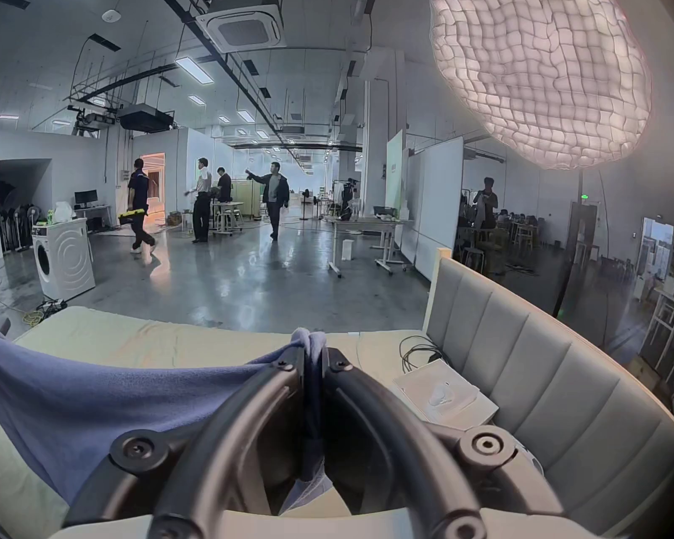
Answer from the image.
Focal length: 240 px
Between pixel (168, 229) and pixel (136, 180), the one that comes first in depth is pixel (136, 180).
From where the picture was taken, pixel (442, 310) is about 0.91 meters away.
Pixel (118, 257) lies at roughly 2.94 meters from the camera.
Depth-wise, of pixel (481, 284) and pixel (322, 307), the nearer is pixel (481, 284).
